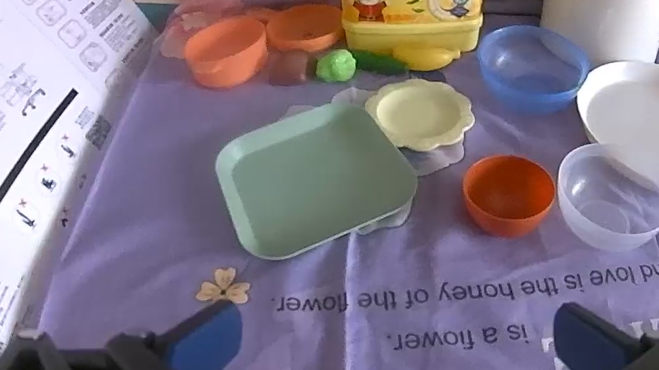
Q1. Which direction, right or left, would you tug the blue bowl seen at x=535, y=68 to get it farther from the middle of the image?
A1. right

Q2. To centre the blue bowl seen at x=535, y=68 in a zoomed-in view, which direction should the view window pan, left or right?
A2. right

